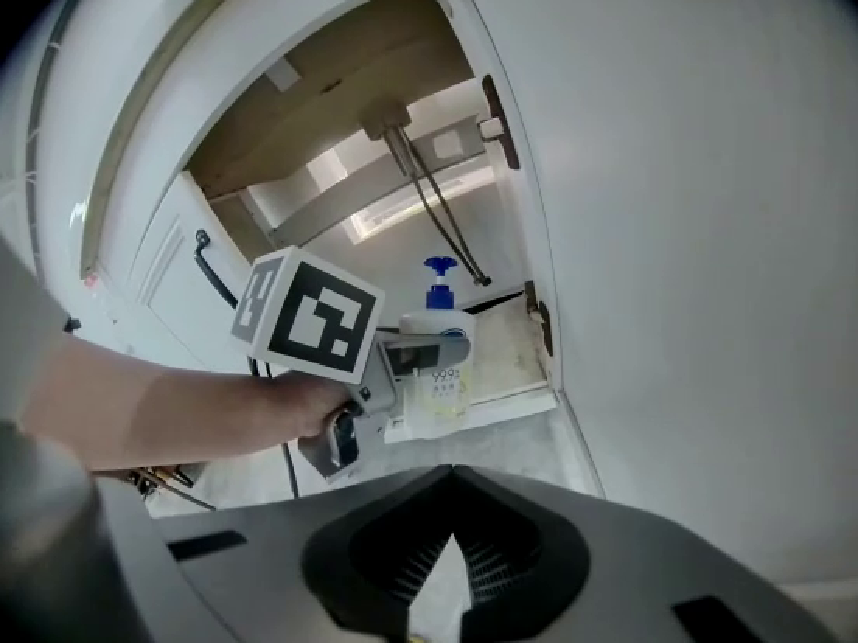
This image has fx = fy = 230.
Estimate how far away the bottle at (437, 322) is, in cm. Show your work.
True size ≈ 19.6 cm
Endpoints: (437, 257), (437, 435)
Apparent size = 435 − 257 = 178 px
Distance = focal length × true size / apparent size = 230 × 19.6 / 178 = 25.3 cm
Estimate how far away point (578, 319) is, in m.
0.144
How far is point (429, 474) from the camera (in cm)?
9.6
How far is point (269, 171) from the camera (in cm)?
28.5
